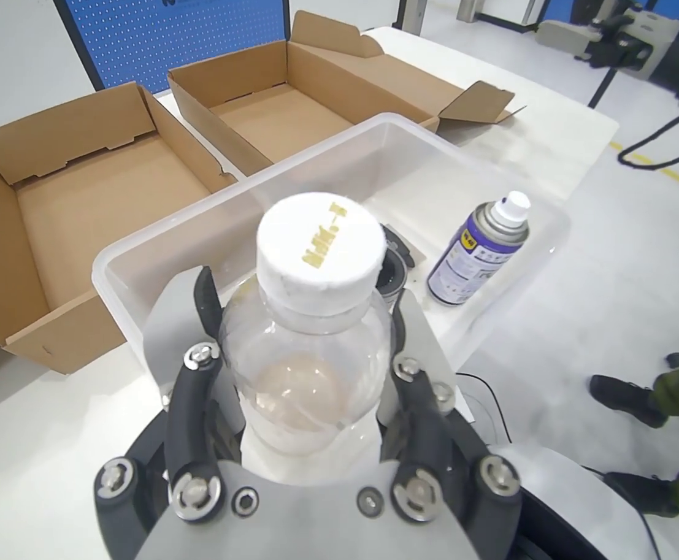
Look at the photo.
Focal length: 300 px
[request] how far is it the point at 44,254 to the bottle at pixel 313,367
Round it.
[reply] approximately 0.4 m
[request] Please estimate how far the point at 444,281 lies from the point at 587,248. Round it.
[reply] approximately 1.6 m
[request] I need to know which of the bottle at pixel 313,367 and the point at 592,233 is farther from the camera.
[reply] the point at 592,233
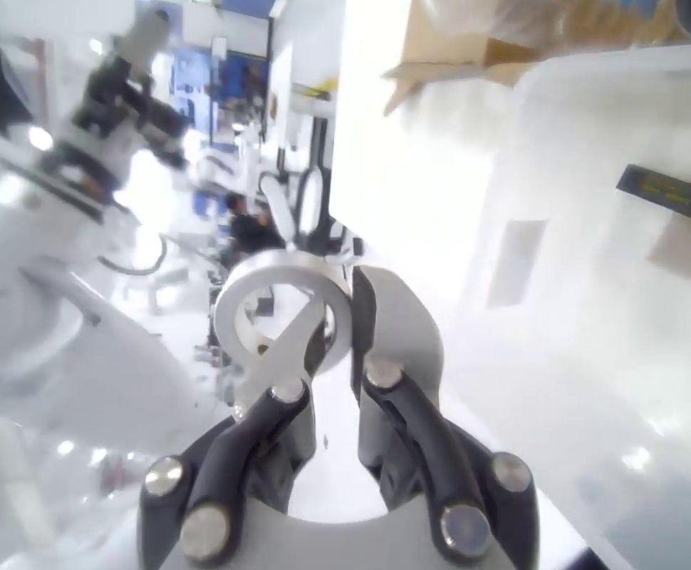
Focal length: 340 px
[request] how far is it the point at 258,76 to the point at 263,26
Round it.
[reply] approximately 0.7 m
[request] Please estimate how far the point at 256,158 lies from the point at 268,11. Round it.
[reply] approximately 3.3 m
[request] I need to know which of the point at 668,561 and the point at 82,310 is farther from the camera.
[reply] the point at 82,310
